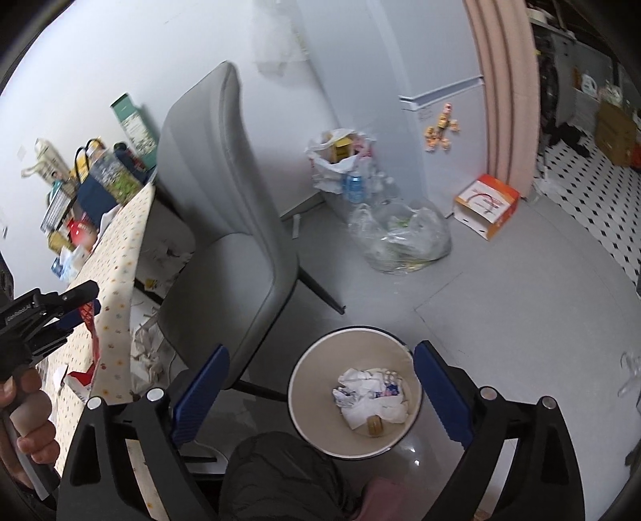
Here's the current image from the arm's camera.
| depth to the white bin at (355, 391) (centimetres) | 57 |
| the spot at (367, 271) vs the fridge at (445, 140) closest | fridge at (445, 140) |
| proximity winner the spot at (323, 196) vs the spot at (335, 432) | spot at (335, 432) |
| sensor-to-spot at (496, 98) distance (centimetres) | 58 |
